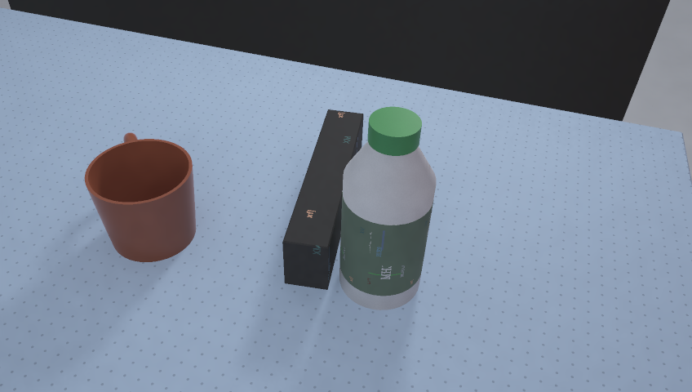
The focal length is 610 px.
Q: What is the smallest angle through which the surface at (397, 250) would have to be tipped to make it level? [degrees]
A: 90
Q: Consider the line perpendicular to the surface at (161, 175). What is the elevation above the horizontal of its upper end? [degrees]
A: 5
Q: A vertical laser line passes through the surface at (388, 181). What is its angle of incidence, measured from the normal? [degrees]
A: 60
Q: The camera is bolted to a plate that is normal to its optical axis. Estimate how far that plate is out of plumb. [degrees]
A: 41
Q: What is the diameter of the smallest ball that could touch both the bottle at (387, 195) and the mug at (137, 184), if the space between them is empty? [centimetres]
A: 10.8
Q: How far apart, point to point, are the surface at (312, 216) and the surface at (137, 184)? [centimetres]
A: 14.5
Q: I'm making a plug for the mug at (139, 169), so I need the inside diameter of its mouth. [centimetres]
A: 6.7
